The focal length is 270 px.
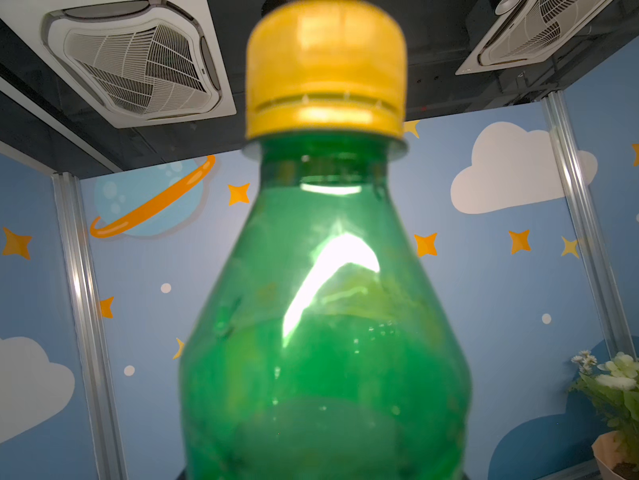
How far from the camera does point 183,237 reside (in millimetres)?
560

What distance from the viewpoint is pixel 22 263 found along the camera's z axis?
43.8cm

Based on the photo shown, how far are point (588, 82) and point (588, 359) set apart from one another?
24.99 inches

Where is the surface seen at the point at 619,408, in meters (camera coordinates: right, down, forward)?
(0.581, 0.302, 0.506)

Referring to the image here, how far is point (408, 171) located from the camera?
663 mm

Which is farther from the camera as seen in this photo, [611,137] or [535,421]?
[611,137]

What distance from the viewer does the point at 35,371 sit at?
1.347ft

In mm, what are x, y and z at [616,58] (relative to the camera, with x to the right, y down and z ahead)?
(688, -391, 685)

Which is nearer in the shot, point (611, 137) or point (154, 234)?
point (154, 234)

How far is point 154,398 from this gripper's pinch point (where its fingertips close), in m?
0.578

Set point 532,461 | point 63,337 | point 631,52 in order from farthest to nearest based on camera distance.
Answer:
point 631,52 → point 532,461 → point 63,337

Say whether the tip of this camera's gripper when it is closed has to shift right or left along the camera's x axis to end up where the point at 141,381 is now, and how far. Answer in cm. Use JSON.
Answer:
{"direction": "left", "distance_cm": 35.2}

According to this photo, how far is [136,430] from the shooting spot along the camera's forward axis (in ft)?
1.610

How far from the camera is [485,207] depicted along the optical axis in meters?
0.679

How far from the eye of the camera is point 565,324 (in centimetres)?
66.8

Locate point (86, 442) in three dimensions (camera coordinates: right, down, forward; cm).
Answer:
(-43.8, 35.3, 46.2)

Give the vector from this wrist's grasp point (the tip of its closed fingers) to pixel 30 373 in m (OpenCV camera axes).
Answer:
(-0.462, 0.140, 0.314)

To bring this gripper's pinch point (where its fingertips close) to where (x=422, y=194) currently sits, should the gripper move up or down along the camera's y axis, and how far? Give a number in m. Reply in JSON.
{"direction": "up", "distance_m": 0.155}

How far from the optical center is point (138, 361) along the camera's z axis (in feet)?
1.673

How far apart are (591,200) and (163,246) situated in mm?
1036

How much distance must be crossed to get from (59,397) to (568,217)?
1.168 metres

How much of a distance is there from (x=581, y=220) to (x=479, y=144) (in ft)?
1.038

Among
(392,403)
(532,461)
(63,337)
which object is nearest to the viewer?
(392,403)

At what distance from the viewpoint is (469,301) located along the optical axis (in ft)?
2.096

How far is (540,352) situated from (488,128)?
0.532m

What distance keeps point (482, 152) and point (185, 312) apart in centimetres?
78.0
